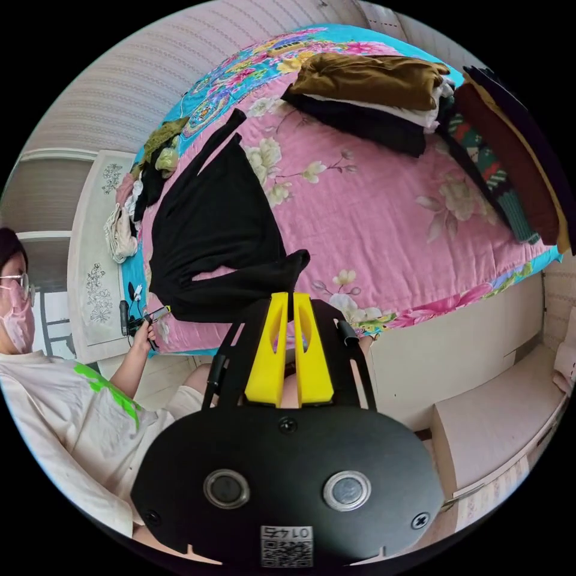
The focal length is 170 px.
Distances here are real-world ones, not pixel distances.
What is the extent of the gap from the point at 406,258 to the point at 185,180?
64.1 cm

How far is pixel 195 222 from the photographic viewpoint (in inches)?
16.16

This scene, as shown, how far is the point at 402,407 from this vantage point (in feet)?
2.157

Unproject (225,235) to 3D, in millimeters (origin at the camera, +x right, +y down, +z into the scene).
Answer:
(-138, -134, 360)

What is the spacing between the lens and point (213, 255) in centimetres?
38.3

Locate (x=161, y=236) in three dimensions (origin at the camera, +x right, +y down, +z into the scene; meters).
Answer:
(-0.456, -0.209, 0.498)

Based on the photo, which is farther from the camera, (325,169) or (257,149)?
(257,149)

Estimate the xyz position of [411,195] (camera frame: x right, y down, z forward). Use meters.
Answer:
(0.201, -0.157, 0.197)

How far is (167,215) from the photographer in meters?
0.470

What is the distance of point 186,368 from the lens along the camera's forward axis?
1.232 meters

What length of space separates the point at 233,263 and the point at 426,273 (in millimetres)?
370

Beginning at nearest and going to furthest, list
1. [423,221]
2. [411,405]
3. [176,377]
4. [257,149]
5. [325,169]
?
[423,221] < [325,169] < [257,149] < [411,405] < [176,377]

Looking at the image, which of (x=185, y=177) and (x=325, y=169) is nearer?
(x=325, y=169)

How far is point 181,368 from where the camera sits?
1.196 meters

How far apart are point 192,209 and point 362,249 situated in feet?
1.519

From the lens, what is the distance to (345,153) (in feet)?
0.763

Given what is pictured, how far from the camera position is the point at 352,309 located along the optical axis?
10.59 inches

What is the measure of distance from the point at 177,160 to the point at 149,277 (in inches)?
20.39

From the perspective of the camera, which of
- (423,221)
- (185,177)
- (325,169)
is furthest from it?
(185,177)

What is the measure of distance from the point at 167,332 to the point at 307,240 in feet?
2.015

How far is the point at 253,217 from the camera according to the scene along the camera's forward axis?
12.93 inches

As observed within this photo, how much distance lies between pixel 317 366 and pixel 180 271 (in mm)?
508

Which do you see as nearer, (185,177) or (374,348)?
(185,177)
